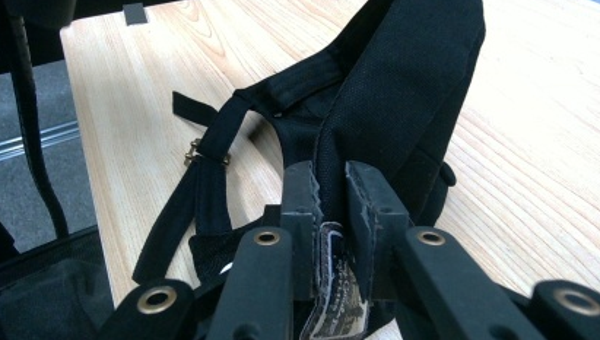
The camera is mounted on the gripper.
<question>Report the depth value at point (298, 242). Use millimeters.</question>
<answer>~77 mm</answer>
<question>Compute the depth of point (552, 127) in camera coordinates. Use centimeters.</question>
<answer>~24.1 cm</answer>
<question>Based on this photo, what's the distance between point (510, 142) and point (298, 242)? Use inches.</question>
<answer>~8.6 in</answer>
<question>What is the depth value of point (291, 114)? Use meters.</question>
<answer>~0.233 m</answer>
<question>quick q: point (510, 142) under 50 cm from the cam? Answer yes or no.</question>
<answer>Yes</answer>
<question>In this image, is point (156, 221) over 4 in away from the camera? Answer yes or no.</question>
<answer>Yes</answer>
